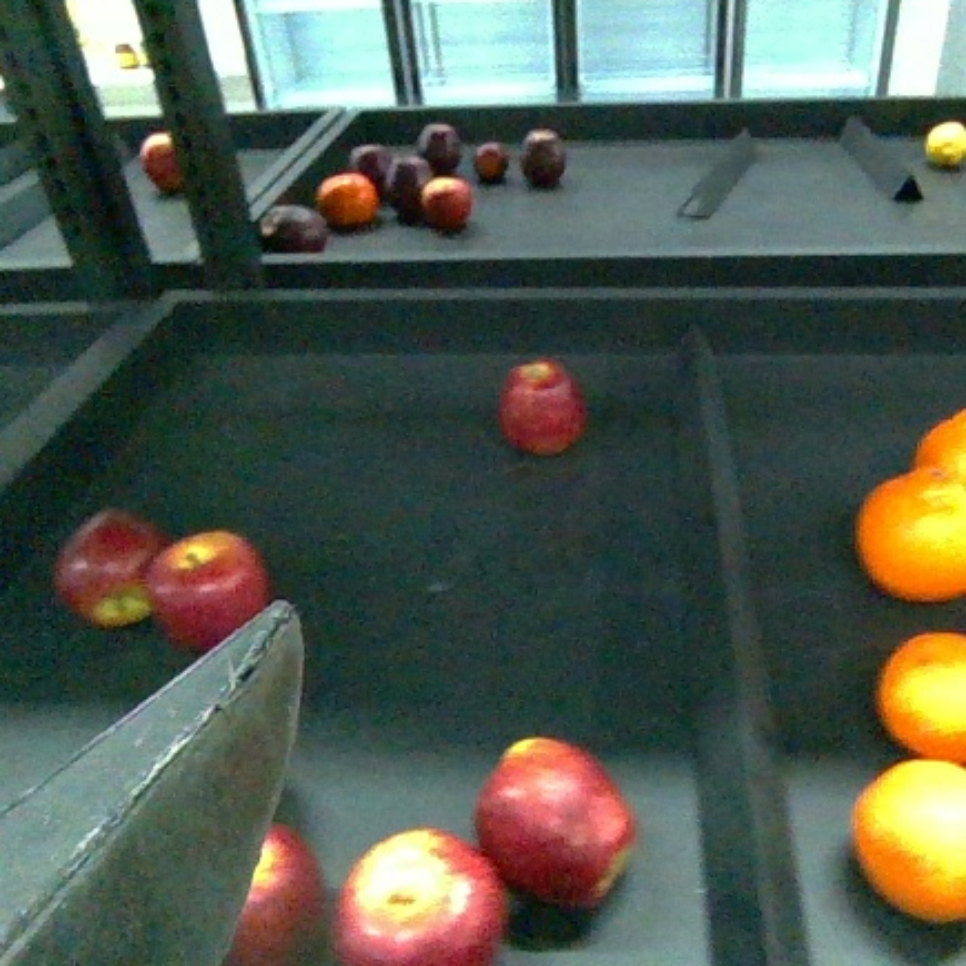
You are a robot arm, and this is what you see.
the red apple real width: 8 cm
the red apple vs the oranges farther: the oranges
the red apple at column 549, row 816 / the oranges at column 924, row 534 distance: 32 cm
